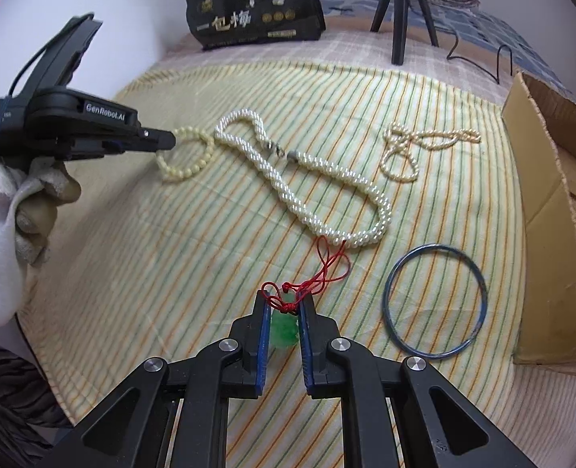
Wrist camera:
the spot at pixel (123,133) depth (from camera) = 5 in
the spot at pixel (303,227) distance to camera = 6 in
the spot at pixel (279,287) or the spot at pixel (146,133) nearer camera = the spot at pixel (279,287)
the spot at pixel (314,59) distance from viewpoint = 10 in
